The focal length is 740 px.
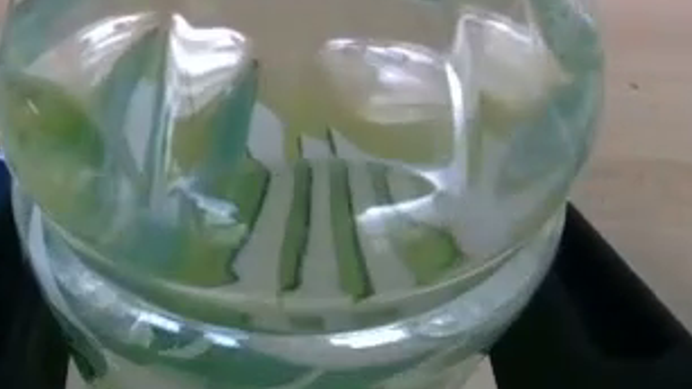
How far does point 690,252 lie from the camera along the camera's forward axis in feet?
0.97

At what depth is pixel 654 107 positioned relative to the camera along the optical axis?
1.156 feet

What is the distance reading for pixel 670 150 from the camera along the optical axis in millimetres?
334

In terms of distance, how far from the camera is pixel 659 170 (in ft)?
1.07
